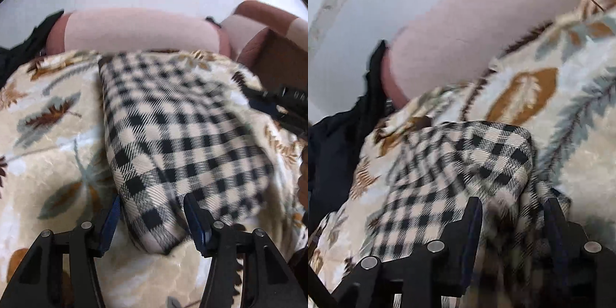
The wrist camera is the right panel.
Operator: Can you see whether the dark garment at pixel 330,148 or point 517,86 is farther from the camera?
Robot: The dark garment at pixel 330,148 lies farther out.
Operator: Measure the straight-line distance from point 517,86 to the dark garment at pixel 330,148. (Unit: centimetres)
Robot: 58.4 cm
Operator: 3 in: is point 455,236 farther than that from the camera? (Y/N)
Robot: Y
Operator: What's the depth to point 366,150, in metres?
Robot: It's about 0.655 m away.
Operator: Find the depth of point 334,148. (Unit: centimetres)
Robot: 62.5 cm.
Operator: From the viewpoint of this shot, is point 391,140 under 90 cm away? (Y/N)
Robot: Y
